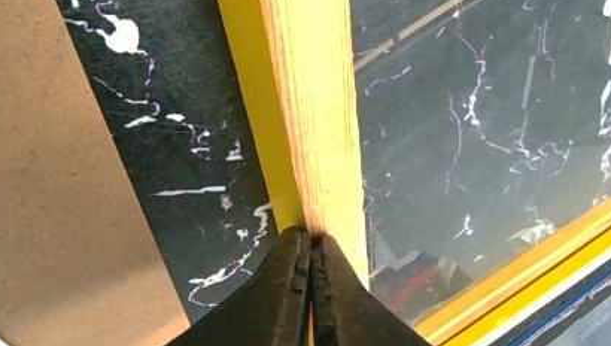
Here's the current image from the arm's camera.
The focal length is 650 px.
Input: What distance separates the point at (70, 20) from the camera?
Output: 3.9 in
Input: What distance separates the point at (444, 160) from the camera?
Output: 7.6 in
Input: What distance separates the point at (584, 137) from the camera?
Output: 9.5 in
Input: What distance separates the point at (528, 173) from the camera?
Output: 9.2 in
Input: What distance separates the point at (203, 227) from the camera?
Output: 6.0 in
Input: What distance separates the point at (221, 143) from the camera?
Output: 5.4 in
